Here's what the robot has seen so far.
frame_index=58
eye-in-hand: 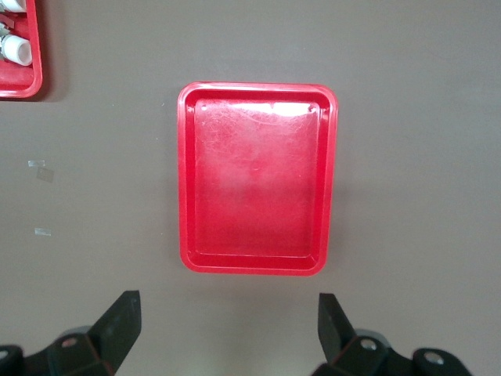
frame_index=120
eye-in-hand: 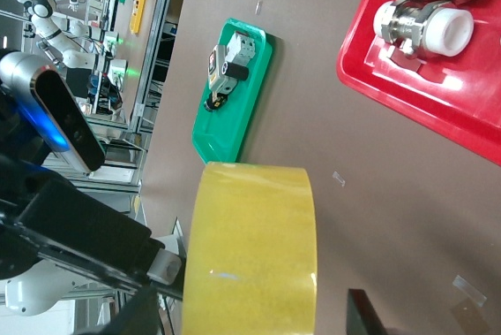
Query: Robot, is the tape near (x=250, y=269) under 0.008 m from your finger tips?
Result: no
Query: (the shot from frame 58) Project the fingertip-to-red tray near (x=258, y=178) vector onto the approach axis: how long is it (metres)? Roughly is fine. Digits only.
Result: 0.39
